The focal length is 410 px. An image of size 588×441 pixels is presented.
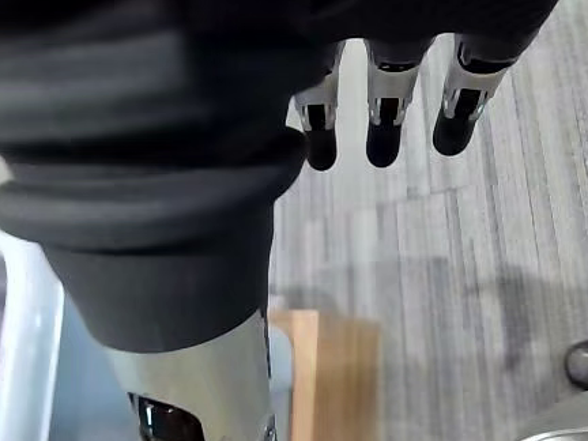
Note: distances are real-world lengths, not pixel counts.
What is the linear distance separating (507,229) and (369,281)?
0.212 m

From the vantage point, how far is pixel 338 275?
0.666 m

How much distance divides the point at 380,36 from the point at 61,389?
10.18 inches

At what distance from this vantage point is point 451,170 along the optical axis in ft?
2.071

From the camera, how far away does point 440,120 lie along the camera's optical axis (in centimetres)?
17.6

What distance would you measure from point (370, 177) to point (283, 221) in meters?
0.175

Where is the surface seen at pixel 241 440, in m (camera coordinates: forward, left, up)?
(0.083, 0.011, -0.046)

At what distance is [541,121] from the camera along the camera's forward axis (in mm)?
592

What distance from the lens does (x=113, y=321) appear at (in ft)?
0.219

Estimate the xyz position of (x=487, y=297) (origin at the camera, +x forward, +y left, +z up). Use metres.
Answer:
(0.550, -0.270, -0.107)

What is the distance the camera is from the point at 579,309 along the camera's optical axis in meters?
0.497

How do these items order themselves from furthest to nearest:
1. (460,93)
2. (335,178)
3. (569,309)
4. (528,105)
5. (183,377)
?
1. (335,178)
2. (528,105)
3. (569,309)
4. (460,93)
5. (183,377)

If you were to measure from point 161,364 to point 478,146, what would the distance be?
646 mm

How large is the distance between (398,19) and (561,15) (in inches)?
28.80

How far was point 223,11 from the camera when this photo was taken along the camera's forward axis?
0.051 m

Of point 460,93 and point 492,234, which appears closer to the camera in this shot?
point 460,93

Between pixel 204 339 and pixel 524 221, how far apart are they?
1.954 ft

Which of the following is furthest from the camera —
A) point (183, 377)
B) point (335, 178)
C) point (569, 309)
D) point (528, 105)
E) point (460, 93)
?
point (335, 178)

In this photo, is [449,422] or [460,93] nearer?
[460,93]

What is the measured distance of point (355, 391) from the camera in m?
0.588

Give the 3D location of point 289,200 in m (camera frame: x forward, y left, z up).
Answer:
(0.760, 0.007, 0.035)

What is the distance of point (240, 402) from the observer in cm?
8.0
